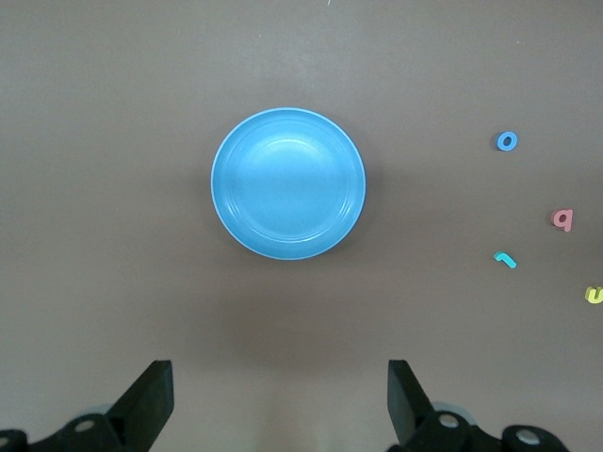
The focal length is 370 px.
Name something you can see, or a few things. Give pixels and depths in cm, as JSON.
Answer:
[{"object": "blue plate", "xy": [286, 184], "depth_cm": 48.7}]

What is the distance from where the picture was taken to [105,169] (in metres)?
0.485

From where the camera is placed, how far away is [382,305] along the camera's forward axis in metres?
0.545

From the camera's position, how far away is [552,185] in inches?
19.36

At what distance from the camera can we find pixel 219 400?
59.7cm

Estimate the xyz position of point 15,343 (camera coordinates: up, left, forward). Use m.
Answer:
(-0.176, 0.450, 0.564)

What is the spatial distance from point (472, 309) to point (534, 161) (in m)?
0.227

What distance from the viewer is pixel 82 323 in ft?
1.819

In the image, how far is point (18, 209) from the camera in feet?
1.645

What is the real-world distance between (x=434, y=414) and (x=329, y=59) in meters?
0.429

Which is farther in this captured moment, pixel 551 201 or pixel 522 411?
pixel 522 411

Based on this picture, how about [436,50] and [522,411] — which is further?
[522,411]

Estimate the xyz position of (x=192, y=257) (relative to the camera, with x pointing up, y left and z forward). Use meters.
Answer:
(-0.039, 0.160, 0.523)

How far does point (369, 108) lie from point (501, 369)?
46.0cm

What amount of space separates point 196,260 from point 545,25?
0.537 meters

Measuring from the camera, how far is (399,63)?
44.6 centimetres

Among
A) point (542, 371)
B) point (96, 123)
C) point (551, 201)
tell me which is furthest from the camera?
point (542, 371)

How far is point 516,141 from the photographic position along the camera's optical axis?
473mm
